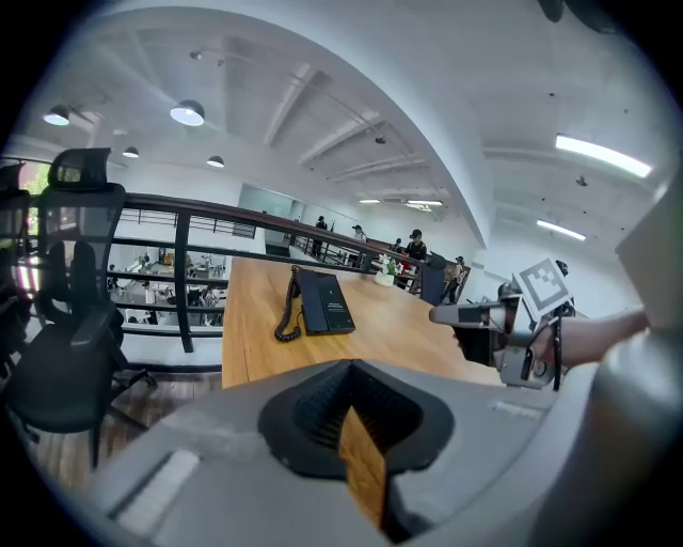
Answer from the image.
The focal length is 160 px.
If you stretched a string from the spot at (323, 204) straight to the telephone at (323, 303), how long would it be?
7.15 m.
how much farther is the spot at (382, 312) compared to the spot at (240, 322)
0.30 m.
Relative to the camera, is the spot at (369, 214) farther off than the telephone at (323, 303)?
Yep.
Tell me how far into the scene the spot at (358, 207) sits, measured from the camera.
6.85 m.
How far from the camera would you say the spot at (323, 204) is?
6.70 m.
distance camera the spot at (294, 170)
5.69 m.
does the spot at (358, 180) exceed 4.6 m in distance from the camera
Yep.
